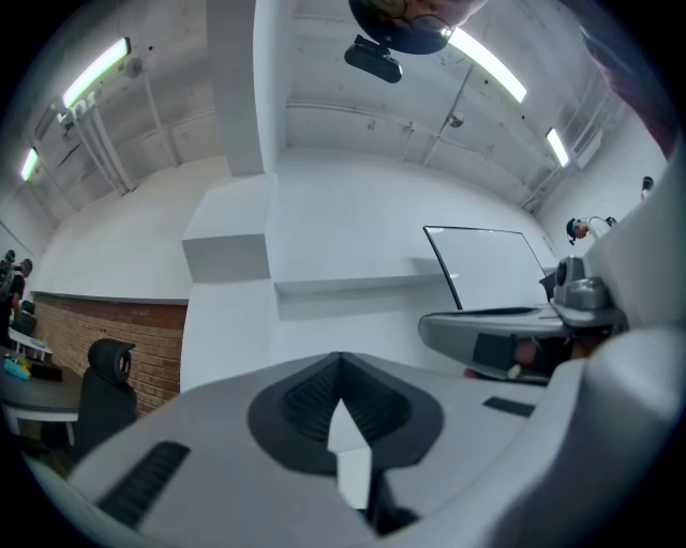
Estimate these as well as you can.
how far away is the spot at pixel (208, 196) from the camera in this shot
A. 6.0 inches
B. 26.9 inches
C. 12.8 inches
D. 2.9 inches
B. 26.9 inches
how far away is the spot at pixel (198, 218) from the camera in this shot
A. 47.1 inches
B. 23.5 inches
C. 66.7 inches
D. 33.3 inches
B. 23.5 inches
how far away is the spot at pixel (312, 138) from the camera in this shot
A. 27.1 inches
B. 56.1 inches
B. 56.1 inches
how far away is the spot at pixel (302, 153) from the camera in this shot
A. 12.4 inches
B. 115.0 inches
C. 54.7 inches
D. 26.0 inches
C. 54.7 inches
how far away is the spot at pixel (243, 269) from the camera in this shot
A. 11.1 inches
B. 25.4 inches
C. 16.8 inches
B. 25.4 inches
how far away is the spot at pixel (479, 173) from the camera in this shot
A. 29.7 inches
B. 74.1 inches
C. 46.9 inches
B. 74.1 inches
